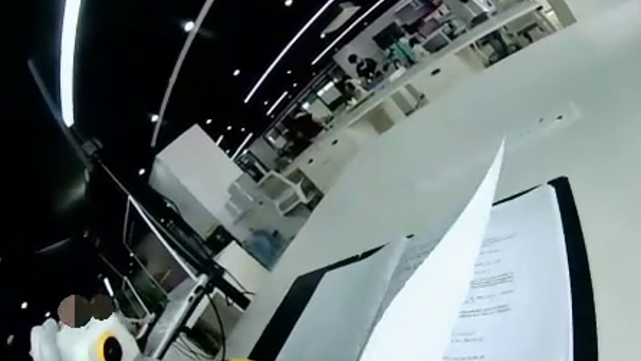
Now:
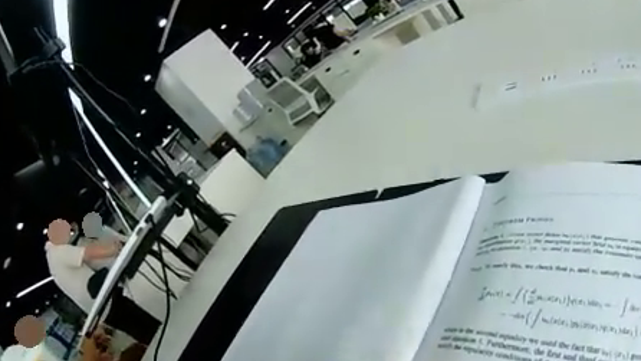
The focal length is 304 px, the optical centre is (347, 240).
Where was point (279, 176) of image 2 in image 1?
[288, 259]
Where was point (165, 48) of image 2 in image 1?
[157, 143]
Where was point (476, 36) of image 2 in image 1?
[421, 132]
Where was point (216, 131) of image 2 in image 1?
[210, 225]
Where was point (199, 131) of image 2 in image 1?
[194, 225]
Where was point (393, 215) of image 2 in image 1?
[364, 267]
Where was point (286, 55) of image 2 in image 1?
[268, 146]
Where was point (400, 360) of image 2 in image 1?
[369, 322]
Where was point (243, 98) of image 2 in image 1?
[234, 192]
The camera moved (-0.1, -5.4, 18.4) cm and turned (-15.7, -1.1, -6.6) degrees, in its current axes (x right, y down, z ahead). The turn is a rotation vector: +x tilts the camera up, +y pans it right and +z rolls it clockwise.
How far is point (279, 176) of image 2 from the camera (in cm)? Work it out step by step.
Same point in image 1: (288, 259)
Lens distortion: small
Without the rotation = (288, 259) rotated by (15.7, 1.1, 6.6) degrees = (296, 168)
Shift in x = 296 - 279 = 17 px
Pixels from centre = 296 - 347 = -51 px
Depth = (focal length × move right - pixels from centre × move ahead) / shift = (304 × (-0.1) - (-51) × 18.4) / 17 = (-30.4 - (-938.4)) / 17 = 908 / 17 = 53.4 cm
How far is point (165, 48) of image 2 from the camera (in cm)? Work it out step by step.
Same point in image 1: (157, 143)
Lens distortion: too large to triangulate
Depth by eye ≈ 325.2 cm
